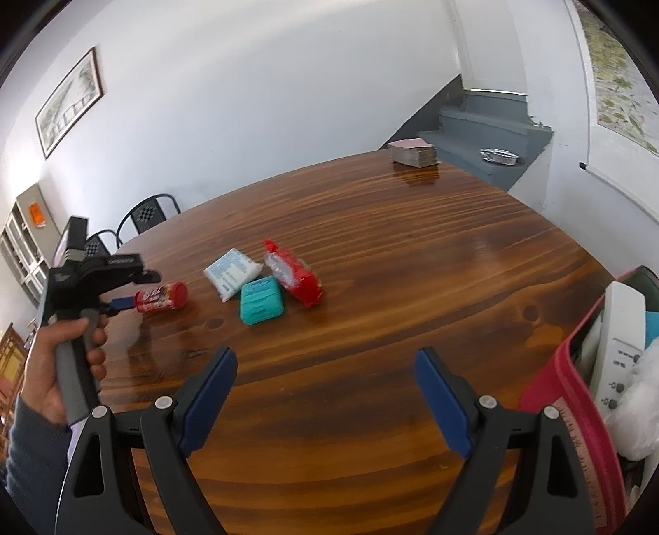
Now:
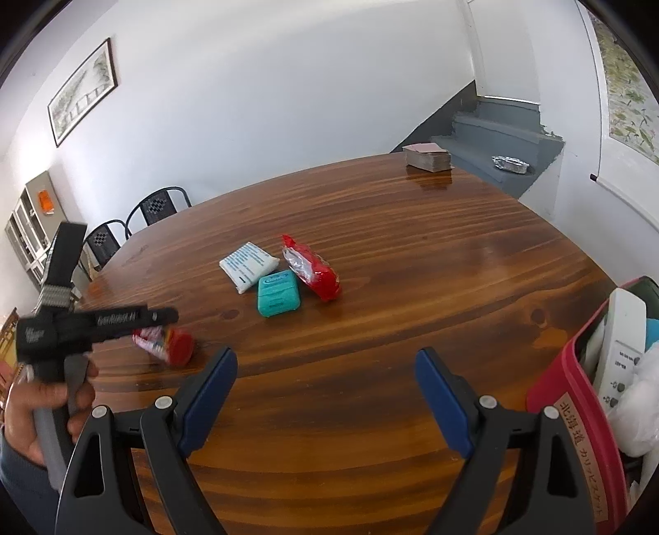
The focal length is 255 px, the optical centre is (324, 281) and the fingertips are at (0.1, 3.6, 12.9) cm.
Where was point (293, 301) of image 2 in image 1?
[276, 307]
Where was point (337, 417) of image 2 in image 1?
[322, 426]
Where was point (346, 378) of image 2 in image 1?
[330, 386]
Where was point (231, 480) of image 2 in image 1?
[222, 490]
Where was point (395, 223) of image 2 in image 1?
[380, 222]
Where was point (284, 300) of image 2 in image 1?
[266, 307]
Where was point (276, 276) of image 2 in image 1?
[259, 283]
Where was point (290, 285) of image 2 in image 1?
[272, 291]
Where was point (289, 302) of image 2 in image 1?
[271, 309]
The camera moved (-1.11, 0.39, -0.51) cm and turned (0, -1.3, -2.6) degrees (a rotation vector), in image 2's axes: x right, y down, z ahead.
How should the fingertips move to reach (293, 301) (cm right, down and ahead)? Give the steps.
In image 1: (276, 307)
Lens distortion: too large to triangulate
Depth ~ 23.0 cm
Right of the camera = (x - centre x) * depth / focal length = (293 - 324) * 23.0 / 255 = -2.8 cm
Down from the camera = (y - centre y) * depth / focal length = (301 - 281) * 23.0 / 255 = 1.8 cm
From the fingertips = (right, down, depth) - fingertips = (-2.8, 1.8, 23.0) - (0.1, 3.6, 12.9) = (-2.9, -1.8, 10.1) cm
Between the fingers? no
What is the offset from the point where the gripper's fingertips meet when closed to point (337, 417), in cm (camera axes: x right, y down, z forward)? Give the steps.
In image 1: (322, 426)
Lens distortion: too large to triangulate
Depth ~ 14.9 cm
Right of the camera ~ 0.9 cm
Down from the camera ~ 8.9 cm
From the fingertips = (right, down, depth) - fingertips = (0.9, 8.9, 14.9) - (0.1, 3.6, 12.9) = (0.8, 5.3, 2.0) cm
Between the fingers? no
